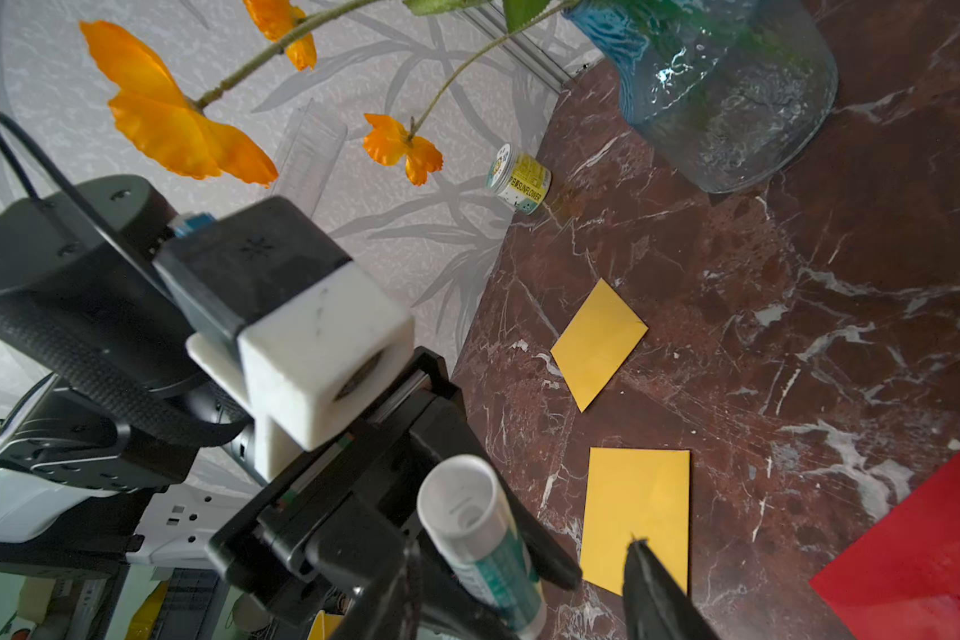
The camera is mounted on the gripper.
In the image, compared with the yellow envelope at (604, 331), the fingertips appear lower.
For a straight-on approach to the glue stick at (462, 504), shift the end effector 1.7cm to the left and 0.2cm up.
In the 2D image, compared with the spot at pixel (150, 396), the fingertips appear lower.
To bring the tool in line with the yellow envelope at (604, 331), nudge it right.
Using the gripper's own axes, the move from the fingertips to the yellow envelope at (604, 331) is 9.2cm to the right, 9.3cm down and 32.0cm forward.
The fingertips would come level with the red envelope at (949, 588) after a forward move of 4.6cm.
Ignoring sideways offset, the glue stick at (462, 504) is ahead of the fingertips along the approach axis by 1.3cm.
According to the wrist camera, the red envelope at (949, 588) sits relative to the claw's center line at 8.4cm down.
